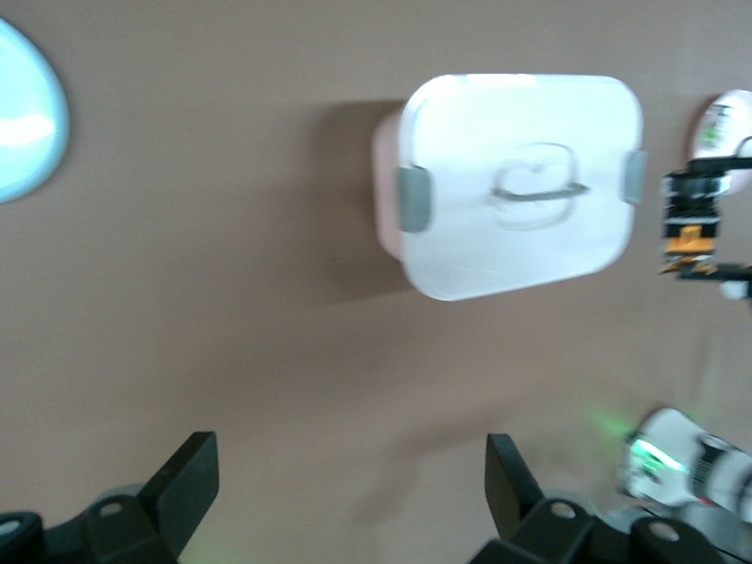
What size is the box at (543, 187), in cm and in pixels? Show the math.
Actual size ≈ 34.0 cm
Edges: (376, 187), (642, 187)
Size in the image = 642 − 376 = 266 px
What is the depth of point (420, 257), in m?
0.485
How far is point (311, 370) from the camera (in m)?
0.641
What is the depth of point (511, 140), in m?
0.496
